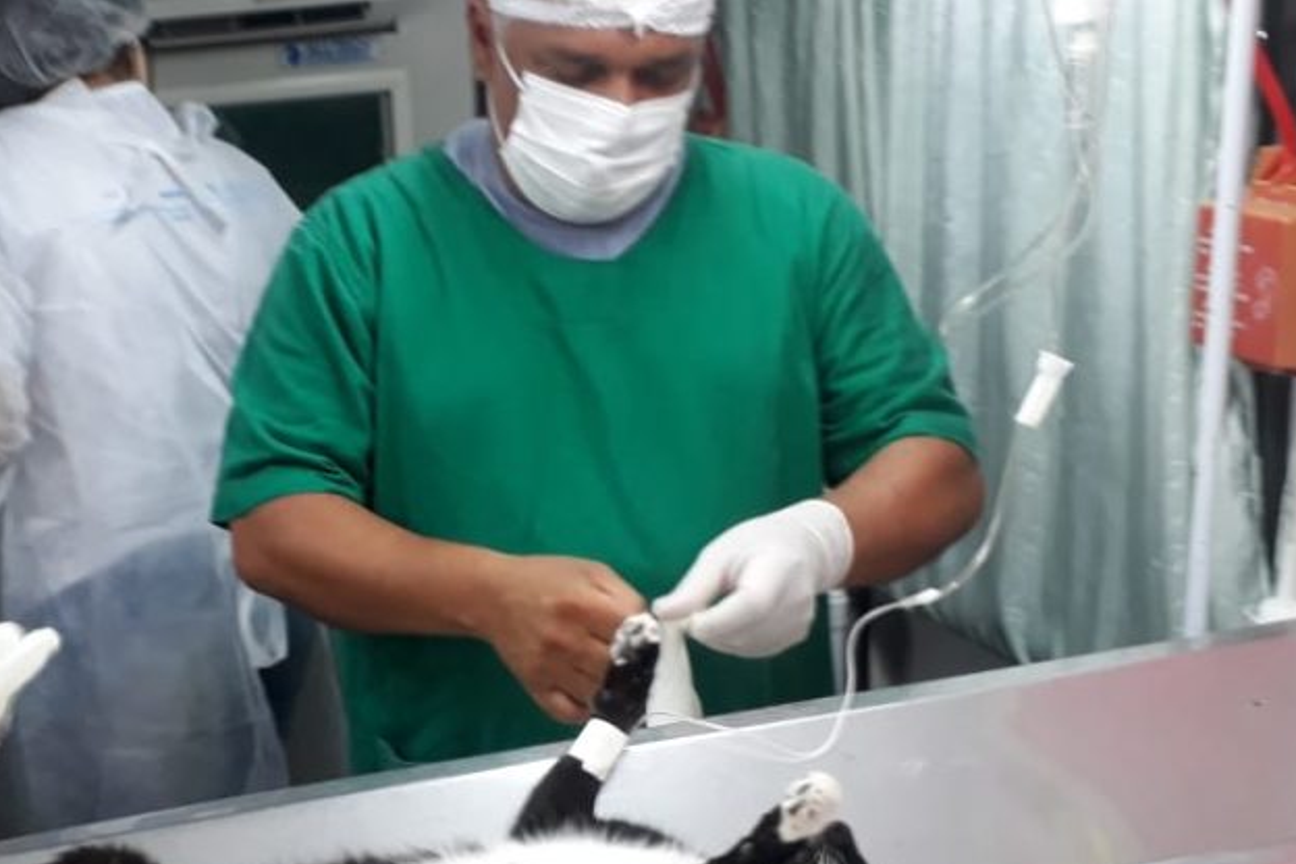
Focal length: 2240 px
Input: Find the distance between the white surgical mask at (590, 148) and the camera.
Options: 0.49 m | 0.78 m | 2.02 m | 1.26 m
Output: 2.02 m
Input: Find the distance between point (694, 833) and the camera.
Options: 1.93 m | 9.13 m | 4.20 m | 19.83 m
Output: 1.93 m
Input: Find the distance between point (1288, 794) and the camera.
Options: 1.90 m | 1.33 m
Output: 1.90 m
